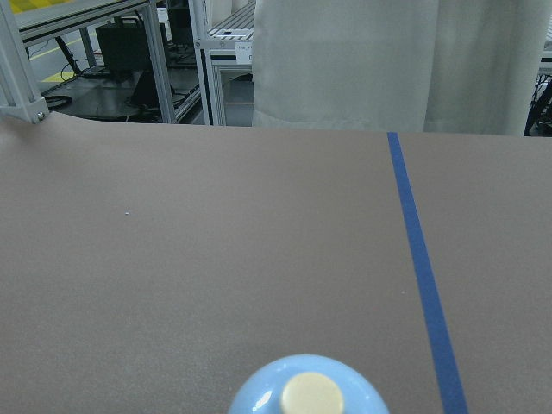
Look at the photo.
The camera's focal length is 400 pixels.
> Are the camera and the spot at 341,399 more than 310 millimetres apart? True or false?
false
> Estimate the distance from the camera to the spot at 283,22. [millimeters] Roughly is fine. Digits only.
886
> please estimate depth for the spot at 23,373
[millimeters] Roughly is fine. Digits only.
195
